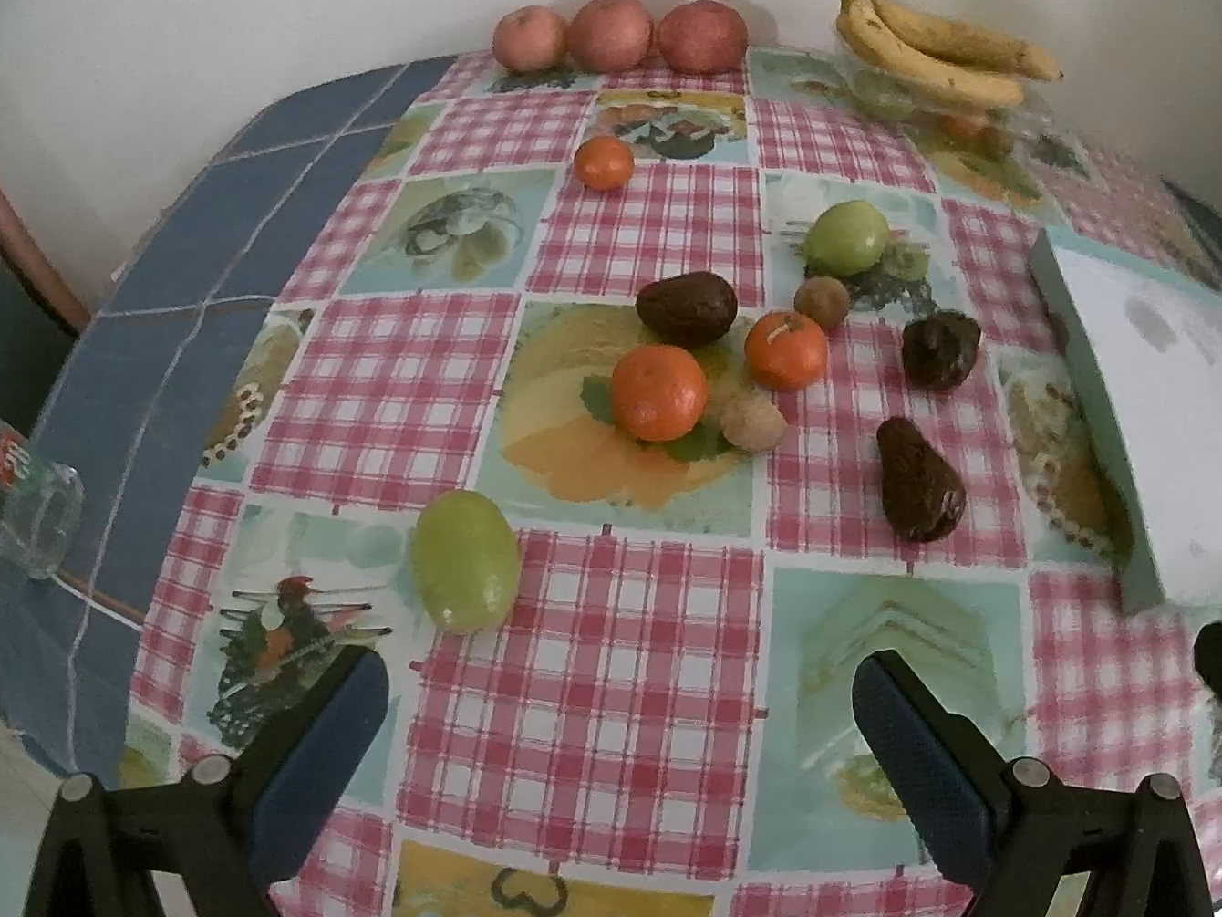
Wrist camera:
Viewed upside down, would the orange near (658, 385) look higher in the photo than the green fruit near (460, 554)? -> No.
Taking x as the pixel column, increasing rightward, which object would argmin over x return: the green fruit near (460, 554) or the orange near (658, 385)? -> The green fruit.
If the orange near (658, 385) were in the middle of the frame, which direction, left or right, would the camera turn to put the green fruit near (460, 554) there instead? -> Left.
